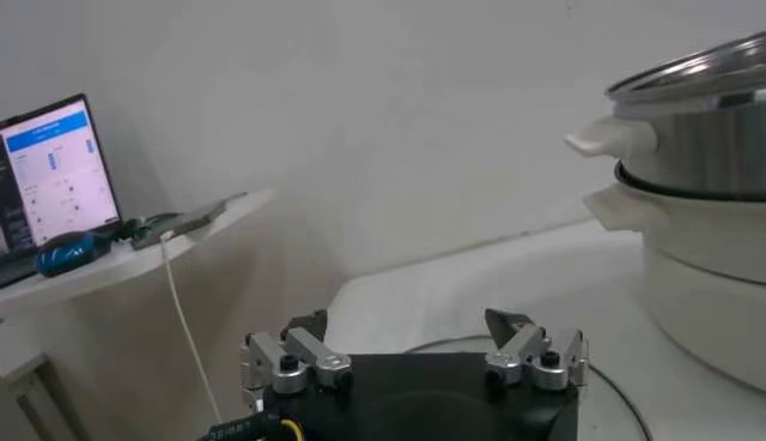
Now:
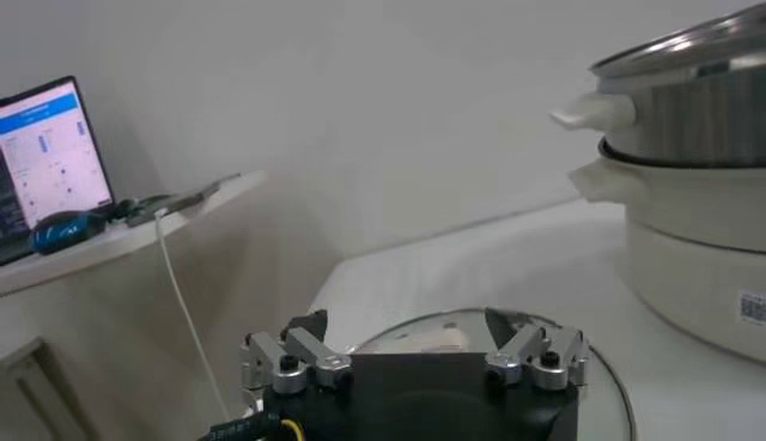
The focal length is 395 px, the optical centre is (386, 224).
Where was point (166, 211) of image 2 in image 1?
[173, 234]
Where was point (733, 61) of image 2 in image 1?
[757, 93]
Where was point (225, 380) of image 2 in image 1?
[228, 399]
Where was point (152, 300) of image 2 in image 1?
[156, 317]
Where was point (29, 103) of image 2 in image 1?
[40, 121]
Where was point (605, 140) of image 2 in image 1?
[621, 165]
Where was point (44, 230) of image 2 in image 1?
[50, 252]
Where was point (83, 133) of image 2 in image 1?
[92, 151]
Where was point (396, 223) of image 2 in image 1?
[404, 242]
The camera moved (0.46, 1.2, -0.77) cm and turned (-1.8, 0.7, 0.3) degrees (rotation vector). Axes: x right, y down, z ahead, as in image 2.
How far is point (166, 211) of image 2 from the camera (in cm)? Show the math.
Same point in image 1: (173, 234)
Lens distortion: small
With the camera's turn undone = (173, 234) rotated by (1.8, -0.7, -0.3) degrees = (167, 223)
Parallax in y = 223 − 211 = 12 px
Pixels from centre = 223 − 224 = -1 px
Depth = (focal length × move down − pixels from centre × move ahead) ÷ parallax = (395 × 1.2 − (-1) × (-0.77)) ÷ 12 = (474 − 0.77) ÷ 12 = 473.23 ÷ 12 = 39.4 cm
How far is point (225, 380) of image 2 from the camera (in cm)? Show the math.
Same point in image 1: (228, 399)
Lens distortion: small
With the camera's turn undone = (228, 399) rotated by (1.8, -0.7, -0.3) degrees = (225, 386)
Parallax in y = 386 − 380 = 6 px, too small to triangulate
Estimated depth ≈ 90.1 cm
